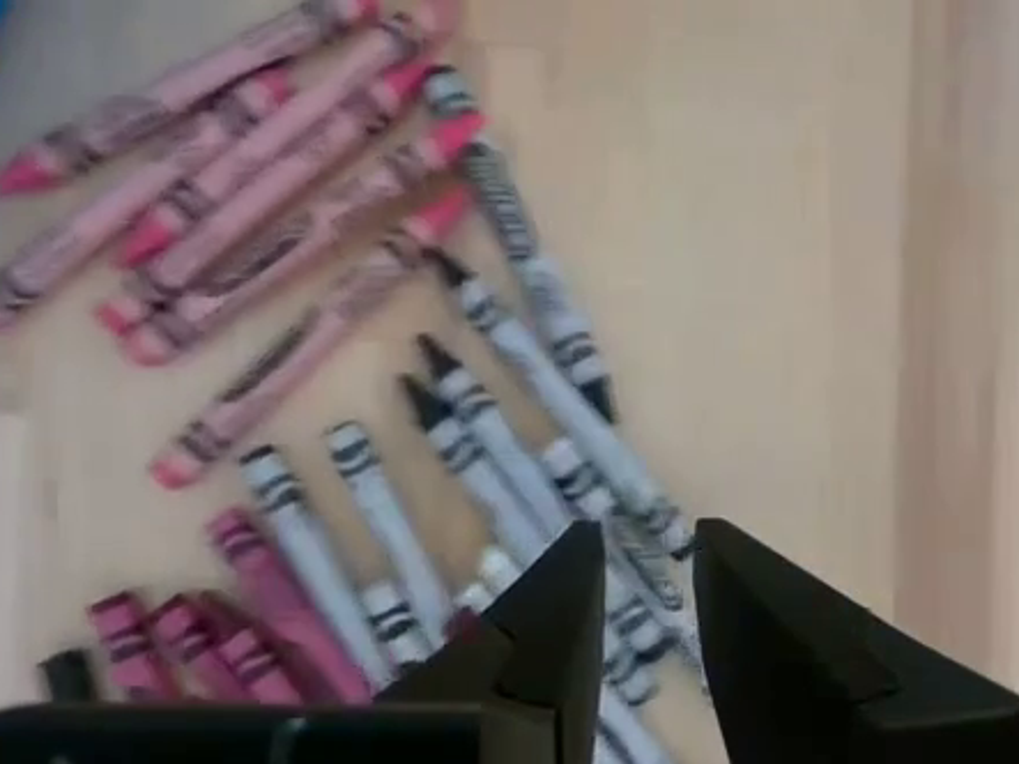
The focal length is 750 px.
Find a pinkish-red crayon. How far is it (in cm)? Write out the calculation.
Location: (357, 295)
Edge pixels: (162, 485), (463, 190)
Apparent span = sqrt((463 - 162)^2 + (485 - 190)^2) = 421 px
Real span ≈ 9.4 cm
Depth = focal length * real span / apparent span = 750 * 9.4 / 421 = 16.7 cm
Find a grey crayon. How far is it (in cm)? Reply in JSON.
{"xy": [353, 452], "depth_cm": 16.5}
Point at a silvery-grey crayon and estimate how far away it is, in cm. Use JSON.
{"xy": [302, 537], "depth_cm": 16.3}
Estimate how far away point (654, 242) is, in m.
0.181
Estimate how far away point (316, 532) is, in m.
0.165
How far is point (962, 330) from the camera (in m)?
0.191
